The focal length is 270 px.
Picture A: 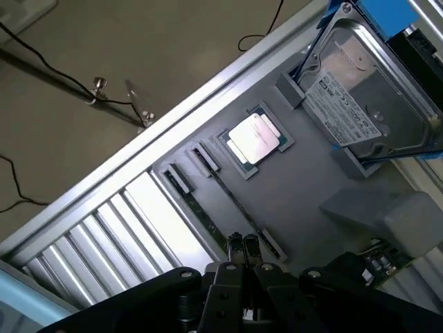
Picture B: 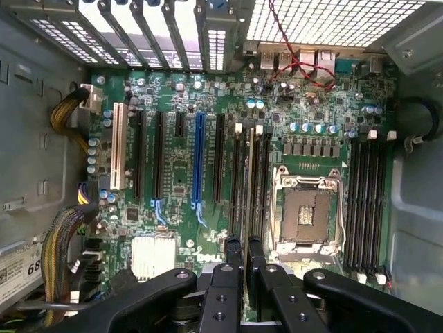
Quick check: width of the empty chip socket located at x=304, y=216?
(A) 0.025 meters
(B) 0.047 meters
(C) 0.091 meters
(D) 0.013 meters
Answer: B
